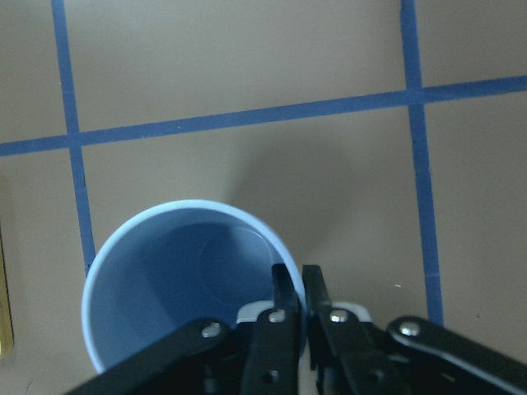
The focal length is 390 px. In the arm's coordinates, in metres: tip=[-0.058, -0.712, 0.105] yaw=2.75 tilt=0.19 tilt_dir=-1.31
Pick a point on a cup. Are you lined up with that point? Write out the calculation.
Cup: at (185, 261)
Going straight down, the gripper lands at: (298, 289)
Gap right in the picture: about -0.069 m
Gap up in the picture: about -0.001 m
Picture right, in the arm's axes = (cos(yaw), sin(yaw)) = (cos(2.75), sin(2.75)) = (-0.924, 0.382)
Picture up, in the arm's axes = (-sin(yaw), cos(yaw)) = (-0.382, -0.924)
Move = gap right * picture right + gap up * picture up = -0.069 * (-0.924, 0.382) + (-0.001) * (-0.382, -0.924) = (0.064, -0.025) m
Goal = tip + move = (-0.058, -0.712) + (0.064, -0.025) = (0.006, -0.737) m
Length of the move = sqrt(0.064^2 + (-0.025)^2) = 0.069 m
Lined up (within 0.02 m)? 0.069 >= 0.02, so no
